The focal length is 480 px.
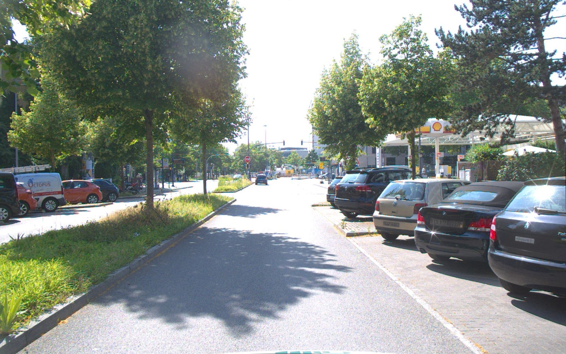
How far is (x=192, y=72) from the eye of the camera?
1268 centimetres

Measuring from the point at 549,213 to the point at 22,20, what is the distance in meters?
5.53

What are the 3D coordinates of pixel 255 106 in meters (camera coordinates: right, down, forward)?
(-1.73, -3.46, 25.44)

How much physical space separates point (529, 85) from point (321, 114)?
35.0ft

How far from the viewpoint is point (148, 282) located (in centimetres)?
692

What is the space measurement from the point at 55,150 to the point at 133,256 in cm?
1929

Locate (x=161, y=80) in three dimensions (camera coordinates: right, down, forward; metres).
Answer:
(-3.22, -2.27, 12.12)

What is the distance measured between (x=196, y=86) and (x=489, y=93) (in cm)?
1669

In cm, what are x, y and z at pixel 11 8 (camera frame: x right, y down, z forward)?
(-212, -121, 364)

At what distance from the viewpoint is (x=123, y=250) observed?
26.9 ft

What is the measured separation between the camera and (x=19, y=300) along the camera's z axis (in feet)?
15.0

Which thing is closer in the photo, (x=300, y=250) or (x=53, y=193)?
(x=300, y=250)

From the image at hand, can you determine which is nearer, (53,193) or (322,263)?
(322,263)

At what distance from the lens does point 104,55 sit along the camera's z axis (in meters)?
11.7

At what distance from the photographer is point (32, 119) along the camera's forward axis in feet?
78.2

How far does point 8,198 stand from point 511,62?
23.5 metres

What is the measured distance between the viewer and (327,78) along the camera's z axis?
979 inches

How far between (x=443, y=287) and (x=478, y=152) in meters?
24.7

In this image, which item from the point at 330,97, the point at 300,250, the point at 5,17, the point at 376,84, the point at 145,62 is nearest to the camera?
the point at 5,17

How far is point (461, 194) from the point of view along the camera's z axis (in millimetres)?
8431

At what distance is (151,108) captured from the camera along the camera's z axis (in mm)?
12683

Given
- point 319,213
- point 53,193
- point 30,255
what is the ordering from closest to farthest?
point 30,255 → point 319,213 → point 53,193

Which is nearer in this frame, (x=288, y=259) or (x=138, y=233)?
(x=288, y=259)
